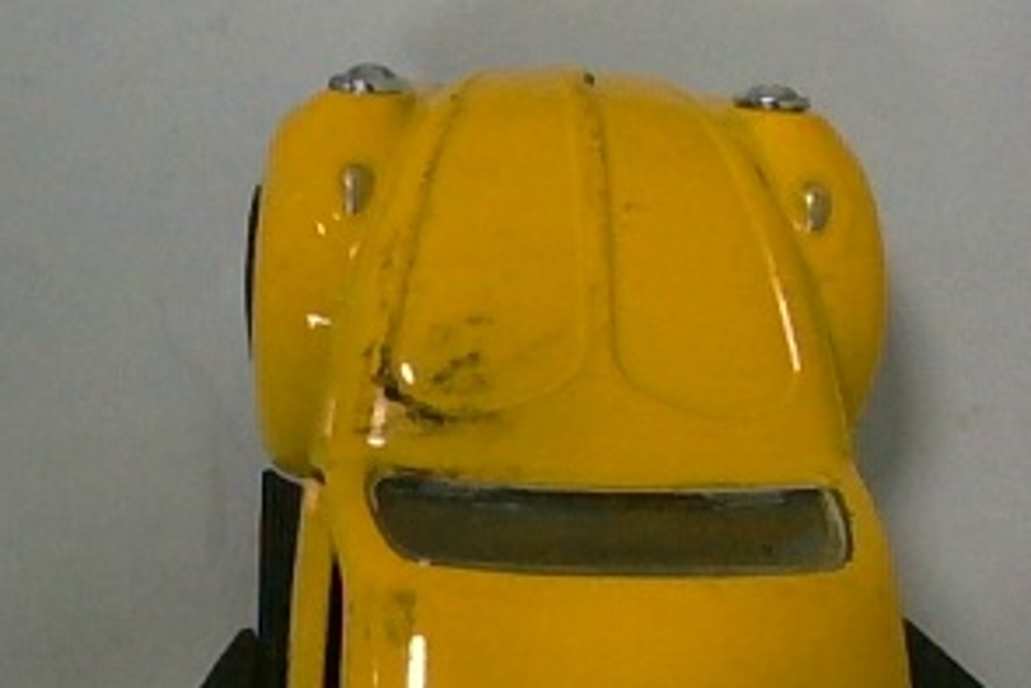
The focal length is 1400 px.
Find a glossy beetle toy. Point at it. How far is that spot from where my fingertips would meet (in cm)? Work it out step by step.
Where the fingertips would meet: pixel (498, 654), depth ≈ 10.0 cm
Glossy beetle toy: pixel (599, 536), depth ≈ 8.3 cm
Forward = object depth − fingertip depth = 8.3 − 10.0 = -1.7 cm
Right of the fingertips ≈ 0.5 cm
Down from the fingertips ≈ -1.1 cm
Total distance = √(forward² + right² + down²) = √((-1.7)² + 0.5² + (-1.1)²) = 2.1 cm
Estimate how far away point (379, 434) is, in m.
0.088
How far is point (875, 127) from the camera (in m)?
0.140
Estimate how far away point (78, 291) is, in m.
0.129
